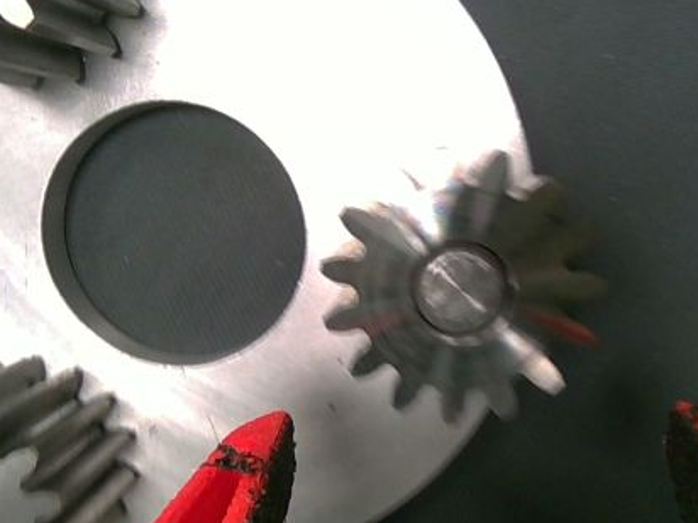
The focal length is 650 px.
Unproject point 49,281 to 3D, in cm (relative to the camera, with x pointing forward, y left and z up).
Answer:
(13.0, 5.6, -0.4)

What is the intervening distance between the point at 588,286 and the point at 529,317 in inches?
0.41

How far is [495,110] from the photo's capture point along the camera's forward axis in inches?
4.47

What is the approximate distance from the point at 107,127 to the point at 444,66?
0.064 m

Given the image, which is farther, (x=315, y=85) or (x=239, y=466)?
(x=315, y=85)

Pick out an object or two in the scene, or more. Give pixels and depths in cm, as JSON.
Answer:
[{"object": "smaller gear", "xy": [461, 286], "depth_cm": 9.4}, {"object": "round steel plate", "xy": [385, 66], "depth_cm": 11.5}]

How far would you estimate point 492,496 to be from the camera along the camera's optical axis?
0.430 feet

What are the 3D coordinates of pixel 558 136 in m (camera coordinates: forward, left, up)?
(0.118, -0.039, 0.024)

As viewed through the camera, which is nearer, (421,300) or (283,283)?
(421,300)

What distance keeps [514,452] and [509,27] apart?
83 millimetres

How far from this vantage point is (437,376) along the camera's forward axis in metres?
0.097

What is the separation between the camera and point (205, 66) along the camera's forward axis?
0.391 ft

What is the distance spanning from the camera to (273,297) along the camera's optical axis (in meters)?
0.130

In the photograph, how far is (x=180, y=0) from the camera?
0.117 meters

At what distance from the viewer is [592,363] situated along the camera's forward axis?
0.409 feet

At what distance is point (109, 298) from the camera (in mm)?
134

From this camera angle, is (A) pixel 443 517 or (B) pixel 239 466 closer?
(B) pixel 239 466
